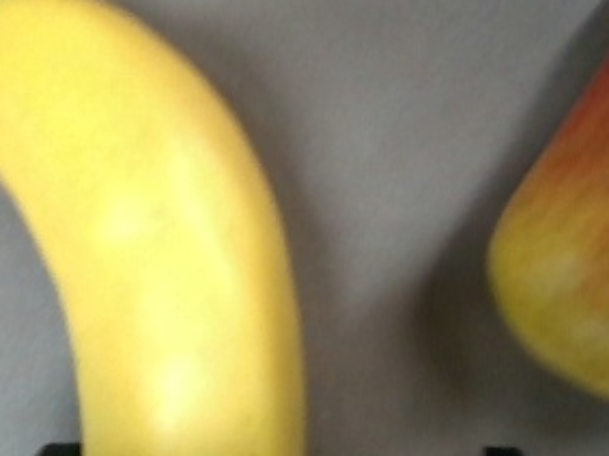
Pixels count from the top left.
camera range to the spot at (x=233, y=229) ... 13.3 cm.
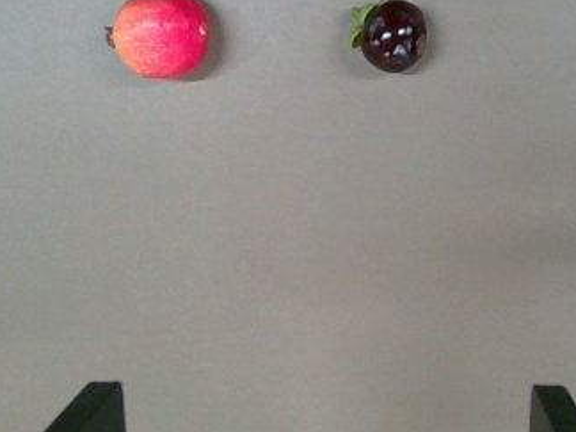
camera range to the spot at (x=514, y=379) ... 65.8 cm.
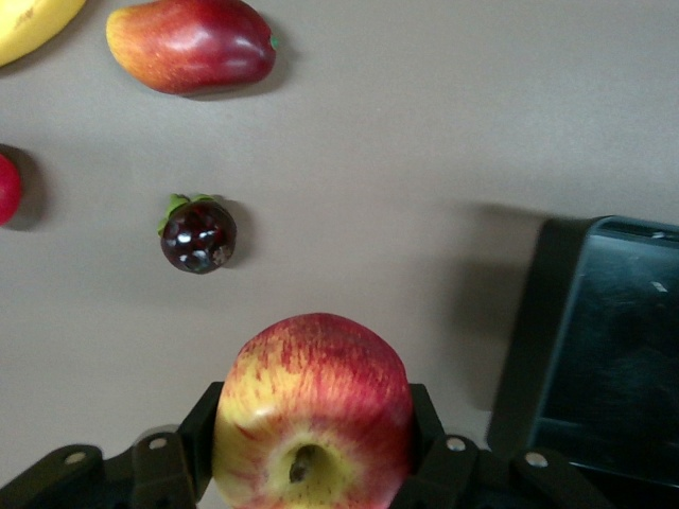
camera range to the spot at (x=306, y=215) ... 35.8 cm.
